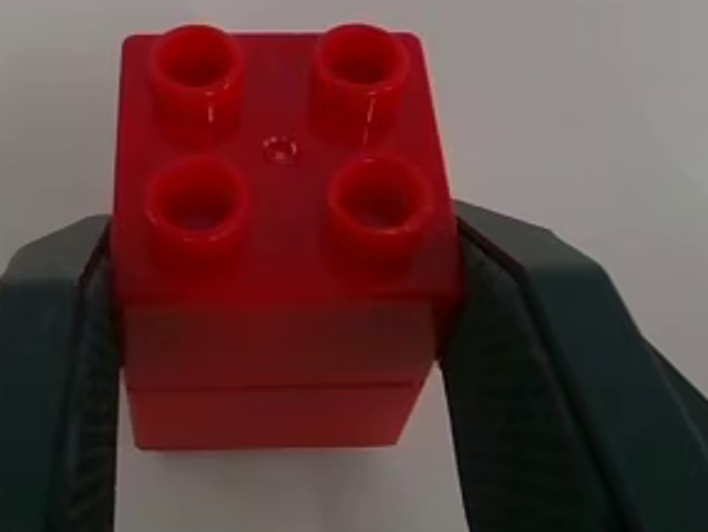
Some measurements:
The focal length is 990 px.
From end to end, how long is the red cube at column 274, row 227?
[A] 2.3cm [B] 1.3cm [C] 4.3cm [D] 7.7cm
=> C
Give me the depth of the red cube at column 274, row 227.
[A] 8.6cm [B] 20.5cm [C] 31.6cm [D] 13.3cm
=> A
Would a ruler show the red cube at column 274, row 227 as wider than 1cm?
[A] Yes [B] No
=> A
